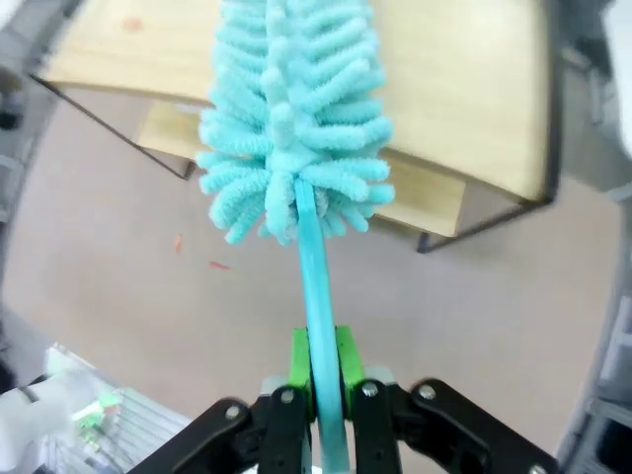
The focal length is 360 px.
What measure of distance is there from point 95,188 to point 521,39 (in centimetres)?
69.0

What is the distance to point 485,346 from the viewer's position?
0.50m

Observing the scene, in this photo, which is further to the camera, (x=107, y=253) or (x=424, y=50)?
(x=107, y=253)

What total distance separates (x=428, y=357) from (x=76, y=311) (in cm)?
63.0

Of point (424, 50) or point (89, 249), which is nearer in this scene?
point (424, 50)

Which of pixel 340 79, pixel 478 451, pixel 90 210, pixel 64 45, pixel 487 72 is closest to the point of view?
pixel 478 451

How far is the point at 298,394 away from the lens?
4.01 inches

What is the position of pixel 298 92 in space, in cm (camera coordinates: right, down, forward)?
(-0.7, -5.9, 13.1)

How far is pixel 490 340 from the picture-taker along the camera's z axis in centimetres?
50.0

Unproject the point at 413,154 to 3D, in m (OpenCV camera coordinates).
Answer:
(0.057, -0.053, 0.199)

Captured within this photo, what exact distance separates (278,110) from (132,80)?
16.9cm

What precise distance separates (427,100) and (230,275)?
16.59 inches

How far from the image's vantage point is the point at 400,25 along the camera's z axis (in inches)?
8.15

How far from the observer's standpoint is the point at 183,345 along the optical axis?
0.54 metres

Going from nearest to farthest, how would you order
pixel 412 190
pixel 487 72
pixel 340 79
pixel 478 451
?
pixel 478 451
pixel 340 79
pixel 487 72
pixel 412 190

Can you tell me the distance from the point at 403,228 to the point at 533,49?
1.159 ft

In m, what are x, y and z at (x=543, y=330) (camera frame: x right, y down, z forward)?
(0.374, 0.142, 0.493)

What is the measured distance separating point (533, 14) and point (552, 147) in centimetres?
12.5

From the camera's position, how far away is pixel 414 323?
20.24 inches

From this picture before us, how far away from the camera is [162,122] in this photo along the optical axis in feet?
1.33

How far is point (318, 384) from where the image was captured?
113 millimetres

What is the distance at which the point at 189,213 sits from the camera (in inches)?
22.07
